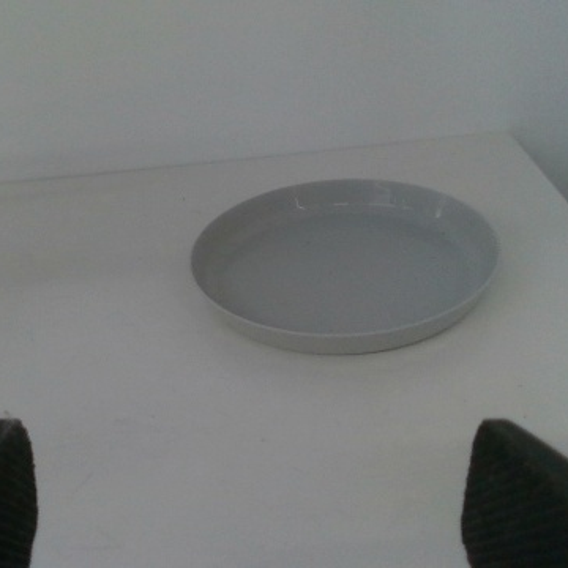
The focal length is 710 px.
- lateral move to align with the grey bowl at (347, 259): 7.9 centimeters right
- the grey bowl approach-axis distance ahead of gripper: 33.3 centimeters
